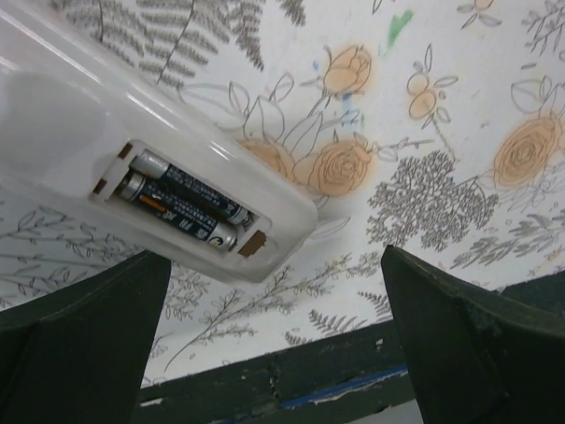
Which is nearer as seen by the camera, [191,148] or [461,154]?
[191,148]

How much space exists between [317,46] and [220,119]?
0.04 meters

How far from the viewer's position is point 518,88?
6.37 inches

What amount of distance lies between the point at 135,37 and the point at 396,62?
0.09 m

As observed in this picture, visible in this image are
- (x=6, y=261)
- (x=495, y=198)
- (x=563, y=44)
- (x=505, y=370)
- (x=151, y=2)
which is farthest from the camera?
(x=495, y=198)

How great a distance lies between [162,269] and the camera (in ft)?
0.47

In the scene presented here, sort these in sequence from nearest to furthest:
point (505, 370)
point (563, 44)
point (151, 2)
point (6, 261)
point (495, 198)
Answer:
point (505, 370)
point (151, 2)
point (6, 261)
point (563, 44)
point (495, 198)

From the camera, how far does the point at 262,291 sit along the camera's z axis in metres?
0.18

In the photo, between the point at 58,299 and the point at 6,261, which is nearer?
the point at 58,299

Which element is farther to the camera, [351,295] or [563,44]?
[351,295]

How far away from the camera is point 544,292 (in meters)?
0.29

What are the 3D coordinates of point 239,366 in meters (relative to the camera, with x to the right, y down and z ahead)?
(-0.025, 0.091, 0.214)

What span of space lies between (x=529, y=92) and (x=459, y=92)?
40 millimetres

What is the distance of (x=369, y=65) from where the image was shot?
0.439 ft

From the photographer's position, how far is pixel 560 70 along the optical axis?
164 millimetres

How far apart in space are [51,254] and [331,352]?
172 mm

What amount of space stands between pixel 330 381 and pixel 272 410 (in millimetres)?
45

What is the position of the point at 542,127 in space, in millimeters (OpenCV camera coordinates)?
(129, -42, 180)

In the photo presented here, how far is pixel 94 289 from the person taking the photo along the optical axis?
0.313 ft

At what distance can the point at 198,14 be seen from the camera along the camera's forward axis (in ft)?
0.35

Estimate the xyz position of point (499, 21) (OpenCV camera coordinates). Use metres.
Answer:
(0.084, -0.074, 0.140)

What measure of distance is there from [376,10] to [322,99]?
34 millimetres

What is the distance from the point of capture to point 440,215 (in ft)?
0.63
